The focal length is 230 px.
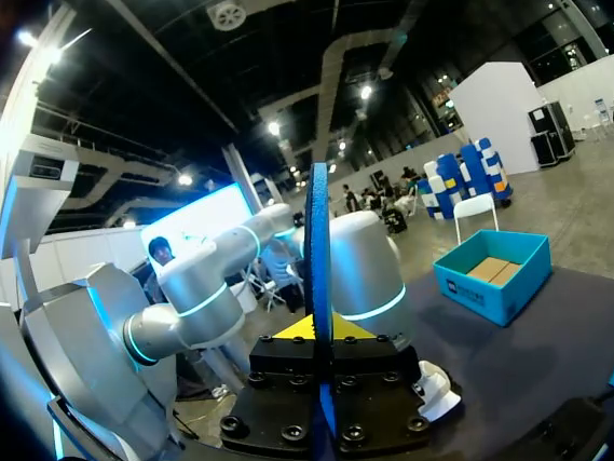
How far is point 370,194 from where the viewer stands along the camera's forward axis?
6.428 metres

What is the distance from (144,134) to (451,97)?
8122 millimetres

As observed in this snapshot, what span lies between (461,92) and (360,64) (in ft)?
9.365

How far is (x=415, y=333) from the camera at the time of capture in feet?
2.145

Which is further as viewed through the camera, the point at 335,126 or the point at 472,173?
the point at 335,126

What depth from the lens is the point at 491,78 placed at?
3.066 m

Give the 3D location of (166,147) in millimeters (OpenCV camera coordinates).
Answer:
(-3768, -2177, 4920)

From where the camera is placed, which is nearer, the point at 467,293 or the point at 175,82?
the point at 467,293

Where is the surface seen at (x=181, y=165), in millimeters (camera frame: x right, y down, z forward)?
(-3664, -1856, 5705)

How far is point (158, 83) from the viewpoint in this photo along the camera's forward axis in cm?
320.6

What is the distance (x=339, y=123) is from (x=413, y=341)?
302.55 inches

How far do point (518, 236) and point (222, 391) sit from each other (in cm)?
276.3

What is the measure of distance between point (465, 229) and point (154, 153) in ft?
23.540

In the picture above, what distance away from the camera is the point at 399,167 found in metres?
6.715

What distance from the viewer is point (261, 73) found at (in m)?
4.307

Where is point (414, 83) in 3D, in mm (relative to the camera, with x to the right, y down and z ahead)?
(3444, -4885, 5733)

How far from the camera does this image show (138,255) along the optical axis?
2658 millimetres

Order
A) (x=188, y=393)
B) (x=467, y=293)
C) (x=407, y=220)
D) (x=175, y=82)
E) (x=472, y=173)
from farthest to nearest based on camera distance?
(x=407, y=220) → (x=175, y=82) → (x=472, y=173) → (x=188, y=393) → (x=467, y=293)

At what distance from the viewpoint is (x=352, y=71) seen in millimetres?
5036

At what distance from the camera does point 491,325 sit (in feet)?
1.494

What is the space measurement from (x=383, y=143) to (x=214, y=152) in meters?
5.545

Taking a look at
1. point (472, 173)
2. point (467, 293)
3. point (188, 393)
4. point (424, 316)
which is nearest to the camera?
point (467, 293)

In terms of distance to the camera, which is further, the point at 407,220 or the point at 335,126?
the point at 335,126
